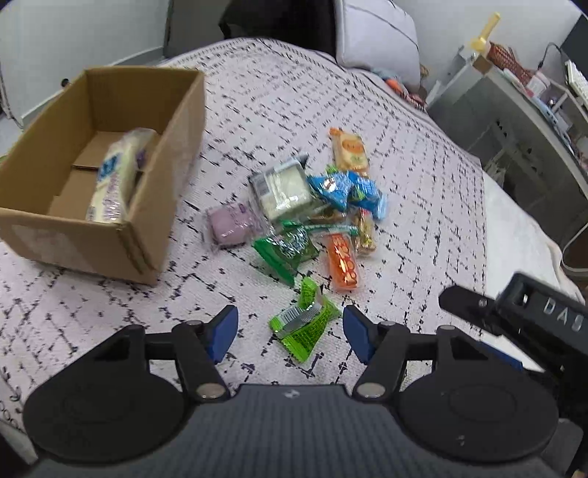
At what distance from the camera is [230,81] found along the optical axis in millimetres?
375

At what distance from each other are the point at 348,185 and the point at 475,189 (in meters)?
0.359

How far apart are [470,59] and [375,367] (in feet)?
2.135

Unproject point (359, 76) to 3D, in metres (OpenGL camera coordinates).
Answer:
(0.144, 0.357, -0.489)

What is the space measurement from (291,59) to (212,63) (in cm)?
18.1

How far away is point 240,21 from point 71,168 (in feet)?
1.672

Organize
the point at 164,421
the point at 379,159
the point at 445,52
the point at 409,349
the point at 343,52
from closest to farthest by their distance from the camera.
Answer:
the point at 164,421, the point at 409,349, the point at 379,159, the point at 343,52, the point at 445,52

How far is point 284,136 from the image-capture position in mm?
344

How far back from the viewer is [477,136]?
0.778m

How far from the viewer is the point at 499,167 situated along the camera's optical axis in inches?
25.20

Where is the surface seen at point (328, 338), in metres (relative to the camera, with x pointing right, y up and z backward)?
(0.030, -0.077, -0.216)

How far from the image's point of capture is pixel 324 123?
0.385 m

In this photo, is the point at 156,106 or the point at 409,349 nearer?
the point at 409,349

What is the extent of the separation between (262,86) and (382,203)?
277 millimetres

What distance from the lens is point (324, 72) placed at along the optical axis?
467 mm

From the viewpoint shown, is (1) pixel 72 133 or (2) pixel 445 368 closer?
(2) pixel 445 368

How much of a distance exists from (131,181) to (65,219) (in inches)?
4.38

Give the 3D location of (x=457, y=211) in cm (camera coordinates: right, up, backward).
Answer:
(25.7, 5.1, -36.6)

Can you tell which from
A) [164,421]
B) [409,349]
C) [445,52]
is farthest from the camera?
[445,52]

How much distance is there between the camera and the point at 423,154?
1.400ft

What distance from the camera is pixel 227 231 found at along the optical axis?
0.754ft

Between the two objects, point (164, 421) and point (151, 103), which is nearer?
point (164, 421)

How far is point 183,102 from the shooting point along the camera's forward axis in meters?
0.188
